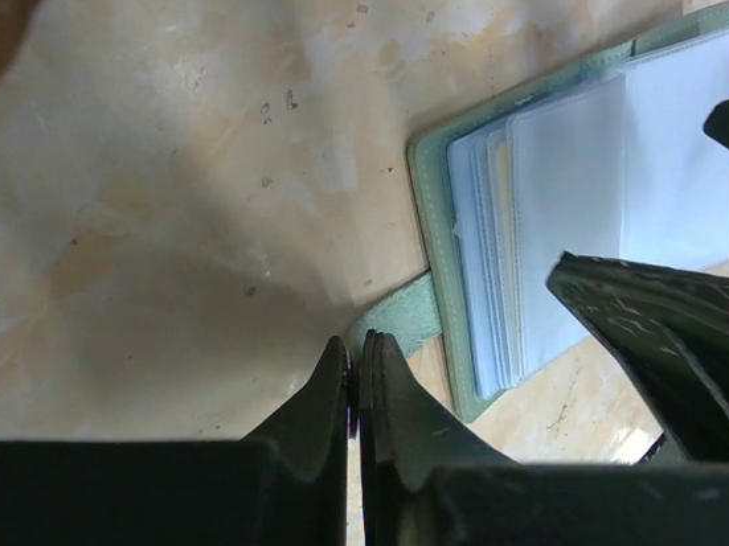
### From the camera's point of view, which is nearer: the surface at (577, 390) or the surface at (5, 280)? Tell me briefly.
The surface at (5, 280) is the nearer one.

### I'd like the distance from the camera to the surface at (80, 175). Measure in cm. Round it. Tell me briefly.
11 centimetres from the camera.

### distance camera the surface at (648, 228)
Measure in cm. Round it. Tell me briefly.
Depth: 24 centimetres.

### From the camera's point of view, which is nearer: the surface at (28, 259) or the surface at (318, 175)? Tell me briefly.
The surface at (28, 259), I think.

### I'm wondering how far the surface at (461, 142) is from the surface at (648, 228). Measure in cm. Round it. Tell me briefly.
Somewhere around 12 centimetres.

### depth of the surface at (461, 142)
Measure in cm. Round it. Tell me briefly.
16 centimetres or so.

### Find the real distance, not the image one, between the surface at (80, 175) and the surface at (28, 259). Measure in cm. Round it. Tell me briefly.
Around 2 centimetres, point to point.

